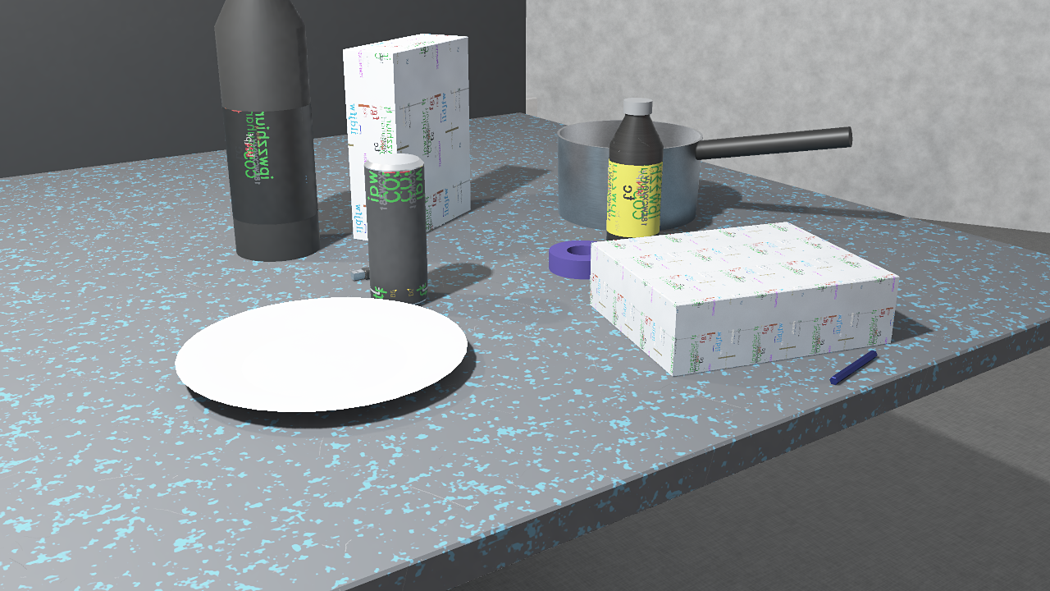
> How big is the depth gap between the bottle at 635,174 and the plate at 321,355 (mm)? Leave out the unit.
242
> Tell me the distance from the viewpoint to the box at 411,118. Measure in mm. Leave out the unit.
1110
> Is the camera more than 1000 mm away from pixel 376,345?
No
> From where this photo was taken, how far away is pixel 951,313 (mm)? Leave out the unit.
949
